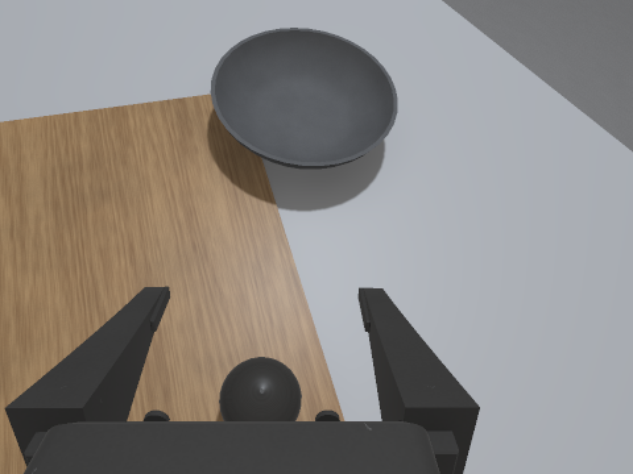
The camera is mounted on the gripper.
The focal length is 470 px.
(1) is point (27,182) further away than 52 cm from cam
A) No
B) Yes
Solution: A)
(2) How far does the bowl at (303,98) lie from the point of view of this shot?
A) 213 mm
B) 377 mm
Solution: B)
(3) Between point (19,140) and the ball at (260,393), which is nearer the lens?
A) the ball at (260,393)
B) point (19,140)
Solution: A)
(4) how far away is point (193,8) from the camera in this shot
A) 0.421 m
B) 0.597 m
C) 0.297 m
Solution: A)
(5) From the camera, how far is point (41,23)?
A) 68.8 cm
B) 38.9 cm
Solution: B)
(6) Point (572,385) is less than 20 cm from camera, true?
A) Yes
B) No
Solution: B)
